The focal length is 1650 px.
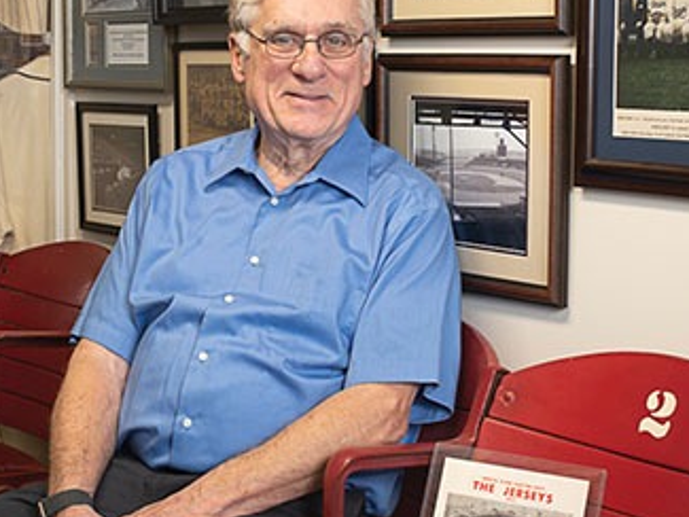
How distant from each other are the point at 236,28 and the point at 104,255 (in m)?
0.99

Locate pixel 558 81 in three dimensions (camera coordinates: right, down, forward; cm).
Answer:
(33, -27, 251)

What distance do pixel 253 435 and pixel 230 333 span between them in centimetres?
16

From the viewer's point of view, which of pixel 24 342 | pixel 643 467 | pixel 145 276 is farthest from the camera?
pixel 24 342

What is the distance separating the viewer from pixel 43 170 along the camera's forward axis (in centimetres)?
413

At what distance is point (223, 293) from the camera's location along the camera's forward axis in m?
2.63

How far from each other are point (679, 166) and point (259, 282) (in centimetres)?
69

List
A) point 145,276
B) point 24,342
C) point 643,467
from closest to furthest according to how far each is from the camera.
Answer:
point 643,467
point 145,276
point 24,342

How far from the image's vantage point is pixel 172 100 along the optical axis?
355cm

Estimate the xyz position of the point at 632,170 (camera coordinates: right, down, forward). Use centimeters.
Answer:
(42, -13, 240)

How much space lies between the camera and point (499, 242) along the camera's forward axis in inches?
105

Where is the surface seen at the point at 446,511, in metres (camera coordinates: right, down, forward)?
(0.14, 0.35, 2.33)

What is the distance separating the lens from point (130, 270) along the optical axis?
280 cm

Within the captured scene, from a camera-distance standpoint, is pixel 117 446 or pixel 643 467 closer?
pixel 643 467

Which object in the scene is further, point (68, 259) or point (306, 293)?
point (68, 259)

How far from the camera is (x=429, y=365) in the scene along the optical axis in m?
2.50

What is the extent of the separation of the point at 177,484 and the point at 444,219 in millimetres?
589

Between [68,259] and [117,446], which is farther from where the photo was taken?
[68,259]

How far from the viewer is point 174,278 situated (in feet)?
8.86

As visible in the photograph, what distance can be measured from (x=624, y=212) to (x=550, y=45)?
0.30m

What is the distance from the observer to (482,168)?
2684mm

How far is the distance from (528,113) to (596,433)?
21.3 inches

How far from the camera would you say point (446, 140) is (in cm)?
277
